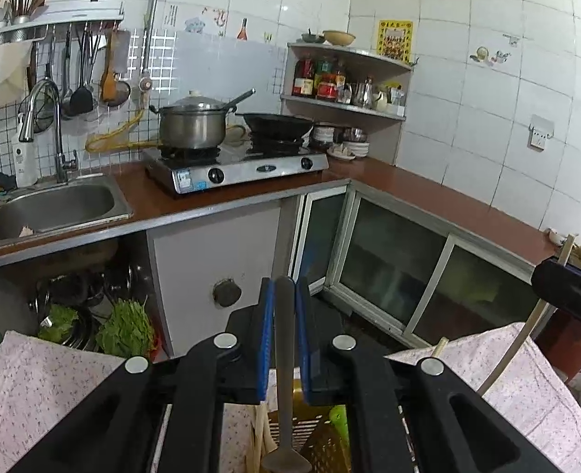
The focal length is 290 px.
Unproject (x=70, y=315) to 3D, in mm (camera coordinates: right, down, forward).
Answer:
(-809, 309, 798)

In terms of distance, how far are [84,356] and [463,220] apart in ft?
4.14

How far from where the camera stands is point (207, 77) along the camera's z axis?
1163 millimetres

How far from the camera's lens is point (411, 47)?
4.433 feet

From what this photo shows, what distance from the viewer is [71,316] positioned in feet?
2.61

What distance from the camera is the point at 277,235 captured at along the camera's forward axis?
1222mm

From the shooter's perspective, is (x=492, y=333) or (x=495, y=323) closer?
(x=492, y=333)

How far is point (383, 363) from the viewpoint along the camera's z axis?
0.07m

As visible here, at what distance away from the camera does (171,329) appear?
958 mm

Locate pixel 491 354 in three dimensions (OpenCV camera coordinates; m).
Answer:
(0.392, 0.237, 0.425)

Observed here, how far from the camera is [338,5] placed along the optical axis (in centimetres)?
144.9

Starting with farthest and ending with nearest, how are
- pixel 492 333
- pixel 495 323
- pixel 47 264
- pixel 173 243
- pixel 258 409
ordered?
1. pixel 495 323
2. pixel 173 243
3. pixel 47 264
4. pixel 492 333
5. pixel 258 409

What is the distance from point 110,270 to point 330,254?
3.577 feet

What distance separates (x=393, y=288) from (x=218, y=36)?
4.873 feet

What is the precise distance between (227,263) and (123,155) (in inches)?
25.83

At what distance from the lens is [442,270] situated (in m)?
1.06

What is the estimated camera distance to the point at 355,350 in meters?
0.08

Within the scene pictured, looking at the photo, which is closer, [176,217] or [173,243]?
[176,217]

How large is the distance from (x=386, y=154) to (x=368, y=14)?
1.00m

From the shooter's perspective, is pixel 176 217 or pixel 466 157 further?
pixel 466 157

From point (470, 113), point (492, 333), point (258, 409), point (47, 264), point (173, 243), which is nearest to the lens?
point (258, 409)

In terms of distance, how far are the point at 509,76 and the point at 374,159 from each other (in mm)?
1035

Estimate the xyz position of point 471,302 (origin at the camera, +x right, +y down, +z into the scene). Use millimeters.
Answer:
(768, 293, 1018)
